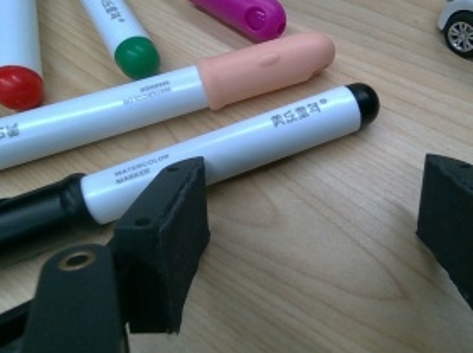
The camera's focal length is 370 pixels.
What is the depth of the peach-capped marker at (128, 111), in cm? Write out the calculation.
Real span ~ 1.4 cm
Edges: (121, 85), (134, 129)
Span in the image = sqrt((134 - 121)**2 + (129 - 85)**2) = 46 px
Distance = focal length * real span / span in the image = 370 * 1.4 / 46 = 11.3 cm
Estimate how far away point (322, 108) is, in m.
0.111
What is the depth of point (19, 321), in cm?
6.1
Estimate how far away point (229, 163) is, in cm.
10.6
